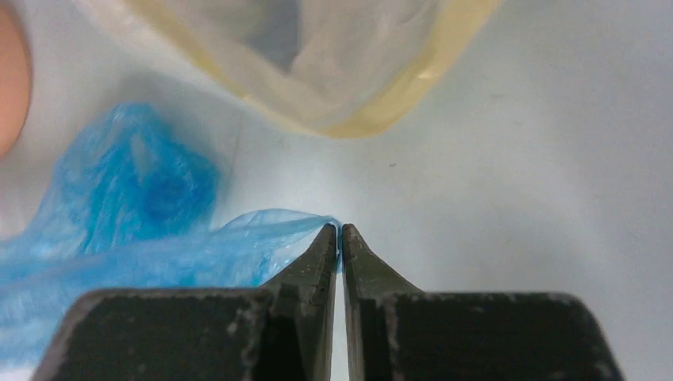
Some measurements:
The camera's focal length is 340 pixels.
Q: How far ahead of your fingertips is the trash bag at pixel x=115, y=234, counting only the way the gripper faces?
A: 6.6 cm
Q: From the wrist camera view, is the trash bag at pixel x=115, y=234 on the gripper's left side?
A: Yes
